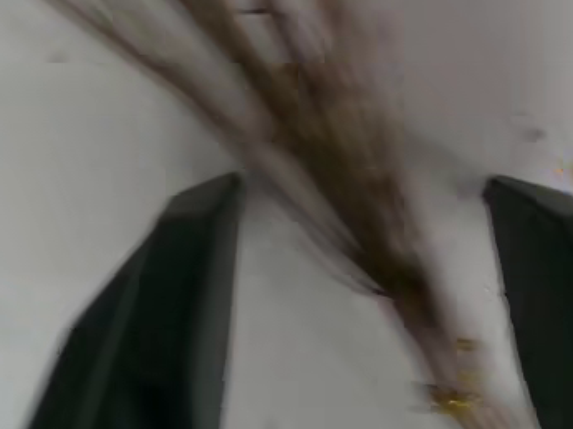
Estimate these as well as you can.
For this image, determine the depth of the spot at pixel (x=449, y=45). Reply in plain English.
101 millimeters.

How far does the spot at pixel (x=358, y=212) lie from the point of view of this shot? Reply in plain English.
Close to 110 millimeters.

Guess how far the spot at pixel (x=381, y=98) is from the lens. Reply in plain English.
I'd estimate 102 millimeters.

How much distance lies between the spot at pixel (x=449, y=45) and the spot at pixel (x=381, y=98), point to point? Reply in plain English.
Looks like 14 millimeters.

